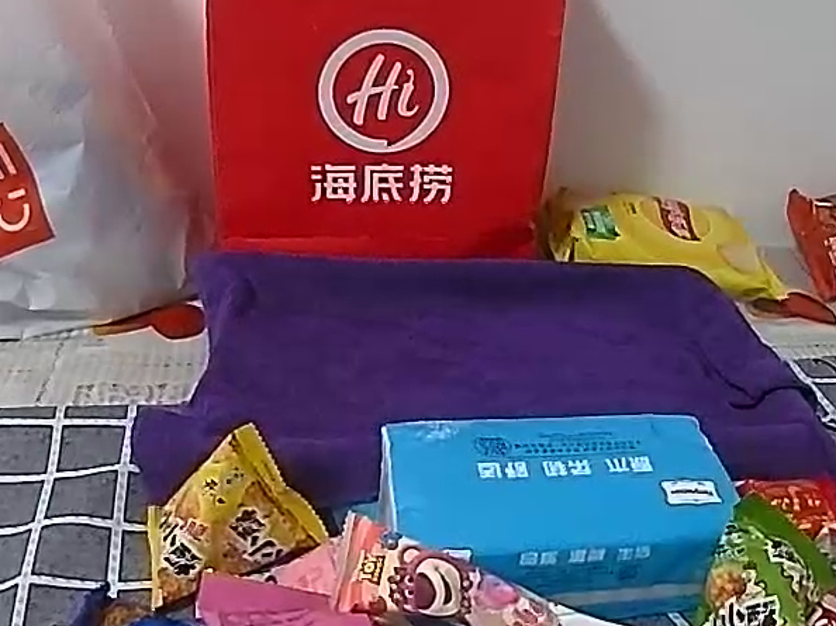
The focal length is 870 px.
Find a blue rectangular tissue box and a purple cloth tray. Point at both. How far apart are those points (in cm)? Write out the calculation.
Blue rectangular tissue box: pixel (601, 512), depth ≈ 35.7 cm
Purple cloth tray: pixel (320, 353), depth ≈ 53.5 cm
Difference across the image ≈ 16.7 cm
Depth difference = 53.5 − 35.7 = 17.8 cm
Straight-line distance = √(difference across the image² + depth difference²) = √(16.7² + 17.8²) = 24.4 cm
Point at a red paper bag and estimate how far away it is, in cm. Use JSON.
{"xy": [382, 48], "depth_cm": 51.9}
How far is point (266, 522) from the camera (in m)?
0.377
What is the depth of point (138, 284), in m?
0.560
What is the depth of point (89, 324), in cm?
55.5
